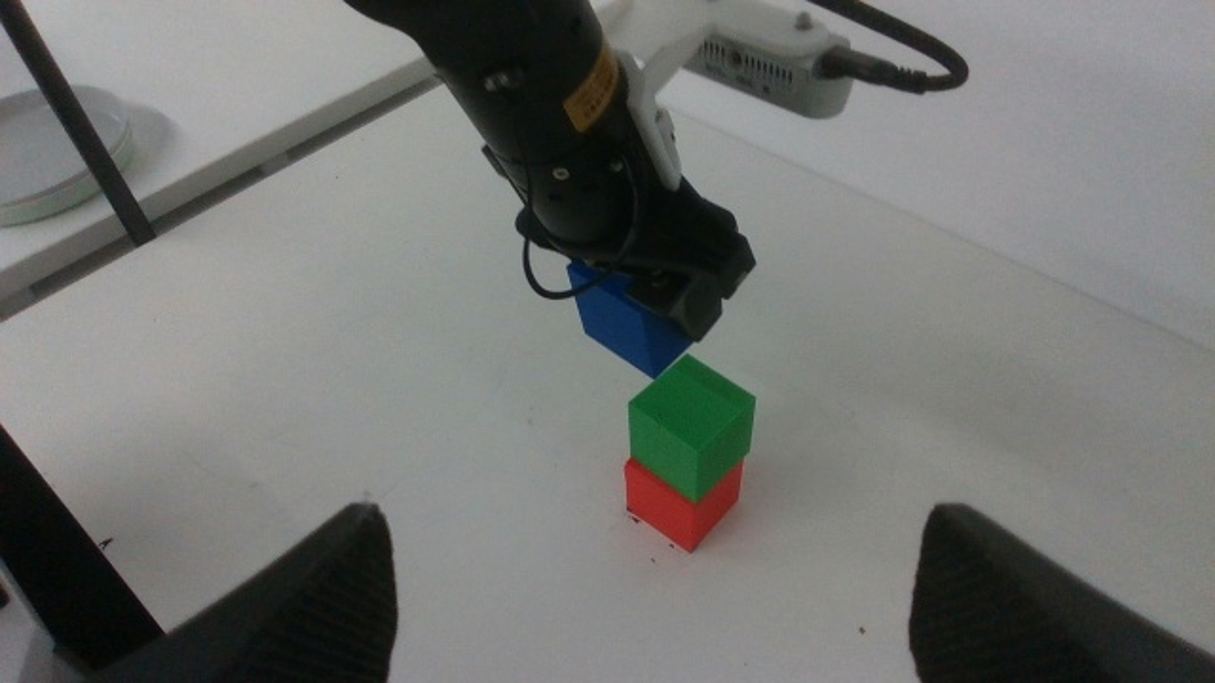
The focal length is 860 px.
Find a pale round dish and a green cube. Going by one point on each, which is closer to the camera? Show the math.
Pale round dish: at (48, 183), depth ≈ 74.7 cm
Green cube: at (693, 410), depth ≈ 45.5 cm
Comparison: 45.5 < 74.7
Closer: green cube
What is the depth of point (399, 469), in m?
0.57
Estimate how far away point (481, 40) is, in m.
0.25
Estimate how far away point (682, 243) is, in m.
0.33
